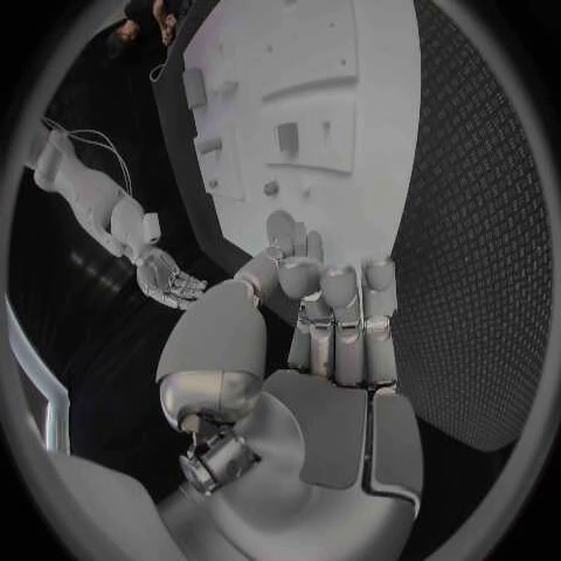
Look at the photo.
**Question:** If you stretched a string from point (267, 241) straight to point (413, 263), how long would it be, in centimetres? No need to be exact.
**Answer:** 22

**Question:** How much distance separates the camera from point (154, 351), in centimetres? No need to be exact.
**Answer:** 75

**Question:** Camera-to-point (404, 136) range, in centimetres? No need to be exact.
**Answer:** 8

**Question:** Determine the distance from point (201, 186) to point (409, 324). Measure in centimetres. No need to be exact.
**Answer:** 50

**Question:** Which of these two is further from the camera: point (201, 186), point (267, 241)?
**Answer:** point (201, 186)

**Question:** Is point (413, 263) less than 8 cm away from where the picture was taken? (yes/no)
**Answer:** No.

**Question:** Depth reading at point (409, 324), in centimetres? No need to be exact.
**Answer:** 16

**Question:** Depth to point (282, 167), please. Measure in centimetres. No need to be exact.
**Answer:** 18

